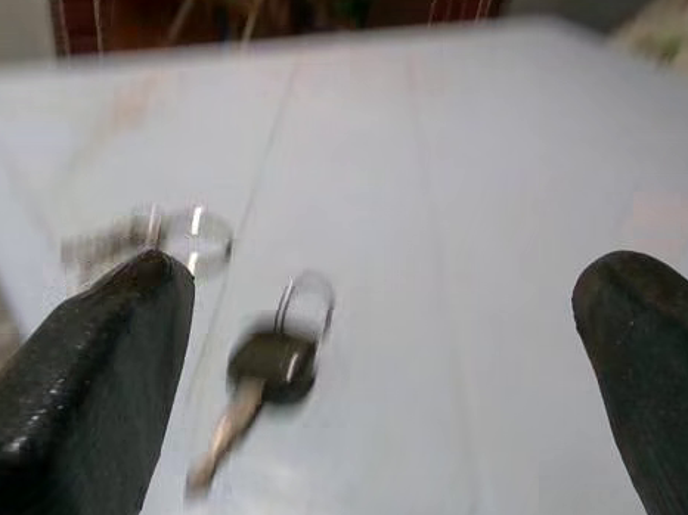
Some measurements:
The surface at (659, 409) and the surface at (245, 204): which is further from the camera? Reply in plain English.
=> It would be the surface at (245, 204).
Tell me the distance from the viewpoint to the surface at (70, 25). Reply in plain English.
=> About 0.891 m from the camera.
Which has more distance from the camera: the surface at (654, 284) or the black-headed key at (265, 359)? Reply in plain English.
=> That's the black-headed key at (265, 359).
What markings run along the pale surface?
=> Faint, thin darker lines run along it.
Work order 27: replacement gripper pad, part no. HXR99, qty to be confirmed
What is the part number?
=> The part number is HXR99.
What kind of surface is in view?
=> It is a flat, pale grey or white surface, like a tabletop.
Work out which of the surface at (359, 484) and the surface at (363, 391) is closer to the camera. Reply in plain English.
=> The surface at (359, 484), it seems.
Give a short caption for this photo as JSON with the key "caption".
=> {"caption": "A blurry view between two dark gripper fingers of keys on a pale surface"}
